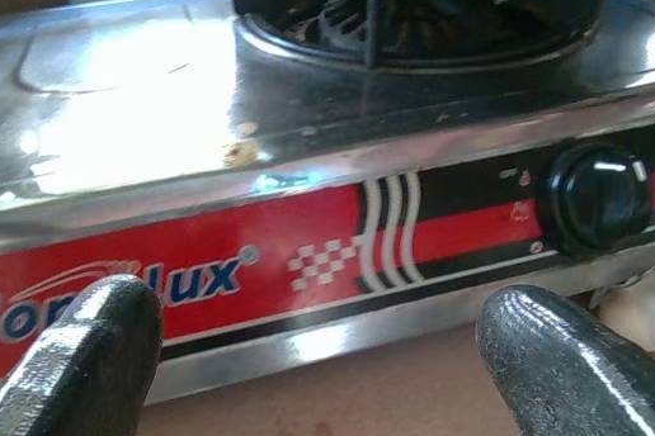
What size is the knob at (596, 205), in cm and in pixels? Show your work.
Physical span ≈ 4.7 cm
Endpoints: (581, 145), (607, 248)
Span in the image = √((607 − 581)² + (248 − 145)²) = 106 px
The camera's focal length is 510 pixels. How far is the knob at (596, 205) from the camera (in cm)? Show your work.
Distance from the camera = focal length × physical span / span in the image = 510 × 4.7 / 106 = 22.6 cm
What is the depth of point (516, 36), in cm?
26.8
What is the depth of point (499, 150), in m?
0.218
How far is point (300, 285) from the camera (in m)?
0.206
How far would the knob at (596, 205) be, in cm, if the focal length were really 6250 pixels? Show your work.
Distance from the camera = focal length × physical span / span in the image = 6250 × 4.7 / 106 = 277.1 cm
